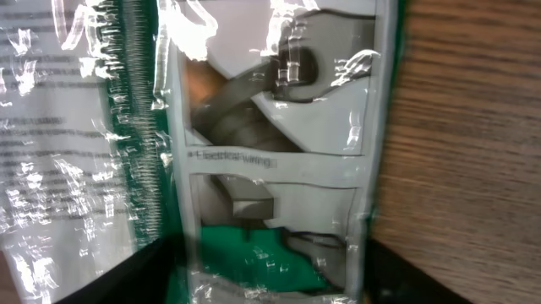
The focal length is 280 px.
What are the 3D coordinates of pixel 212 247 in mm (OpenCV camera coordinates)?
(-18, 30, 87)

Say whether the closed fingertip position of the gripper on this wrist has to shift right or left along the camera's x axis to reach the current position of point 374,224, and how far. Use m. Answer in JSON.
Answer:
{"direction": "right", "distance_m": 0.036}

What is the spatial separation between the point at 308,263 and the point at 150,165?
5.8cm

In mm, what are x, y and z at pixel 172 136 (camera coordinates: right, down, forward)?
(-29, -4, 82)

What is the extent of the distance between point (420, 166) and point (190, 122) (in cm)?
7.1

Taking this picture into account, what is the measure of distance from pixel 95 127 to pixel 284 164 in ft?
0.196

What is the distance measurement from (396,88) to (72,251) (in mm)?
121

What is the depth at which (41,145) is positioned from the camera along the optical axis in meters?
0.089

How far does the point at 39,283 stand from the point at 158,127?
0.080 meters

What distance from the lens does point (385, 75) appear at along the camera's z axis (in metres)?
0.075

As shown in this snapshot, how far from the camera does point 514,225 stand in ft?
0.281

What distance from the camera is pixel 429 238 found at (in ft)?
0.299

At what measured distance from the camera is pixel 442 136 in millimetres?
81

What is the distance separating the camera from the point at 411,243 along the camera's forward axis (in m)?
0.092

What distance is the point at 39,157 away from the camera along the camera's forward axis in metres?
0.090

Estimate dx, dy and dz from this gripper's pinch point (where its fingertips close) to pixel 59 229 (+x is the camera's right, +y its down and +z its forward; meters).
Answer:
(-0.073, -0.007, 0.001)

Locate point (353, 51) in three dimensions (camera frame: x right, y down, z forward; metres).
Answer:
(0.023, -0.027, 0.074)

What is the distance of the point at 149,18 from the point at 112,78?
0.021m

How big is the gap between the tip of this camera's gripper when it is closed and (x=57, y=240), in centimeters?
7.5

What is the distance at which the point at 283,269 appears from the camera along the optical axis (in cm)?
8.7

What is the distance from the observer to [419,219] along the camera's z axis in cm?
9.0
